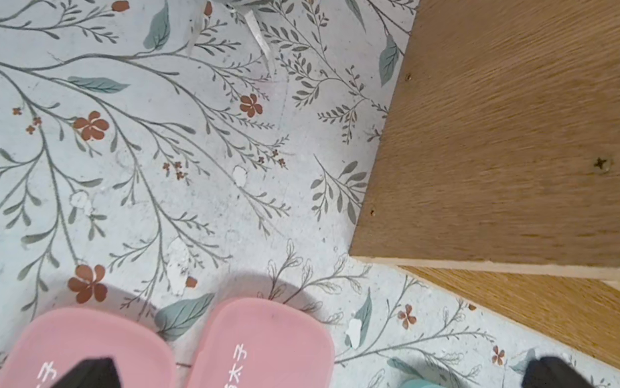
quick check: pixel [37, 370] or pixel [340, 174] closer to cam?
pixel [37, 370]
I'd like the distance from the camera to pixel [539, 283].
approx. 32.6 cm
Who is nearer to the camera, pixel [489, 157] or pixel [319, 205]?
pixel [489, 157]
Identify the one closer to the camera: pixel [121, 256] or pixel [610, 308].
pixel [121, 256]
